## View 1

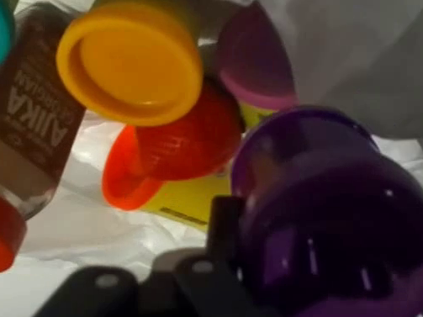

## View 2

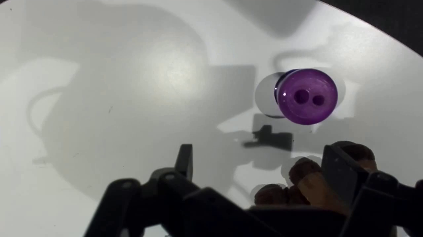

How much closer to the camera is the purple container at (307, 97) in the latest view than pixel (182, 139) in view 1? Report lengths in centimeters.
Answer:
5.0
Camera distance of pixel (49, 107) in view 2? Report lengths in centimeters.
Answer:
31.1
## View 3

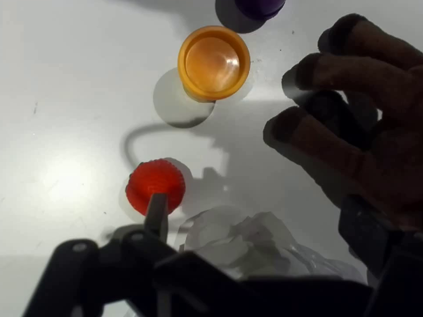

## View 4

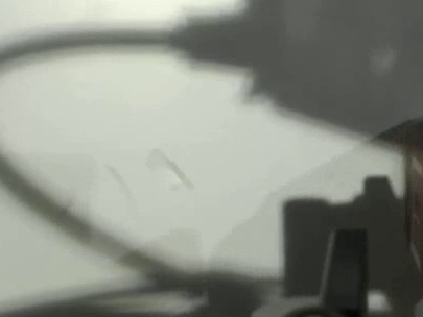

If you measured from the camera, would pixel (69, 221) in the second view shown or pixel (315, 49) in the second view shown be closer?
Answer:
pixel (315, 49) in the second view shown
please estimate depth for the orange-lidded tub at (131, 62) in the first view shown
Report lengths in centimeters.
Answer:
21.0
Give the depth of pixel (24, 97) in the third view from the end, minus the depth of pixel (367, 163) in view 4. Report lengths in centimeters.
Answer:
7.8
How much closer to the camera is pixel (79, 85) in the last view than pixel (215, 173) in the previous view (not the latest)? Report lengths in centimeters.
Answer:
4.0
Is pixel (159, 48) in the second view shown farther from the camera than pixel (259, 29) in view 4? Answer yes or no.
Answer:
yes
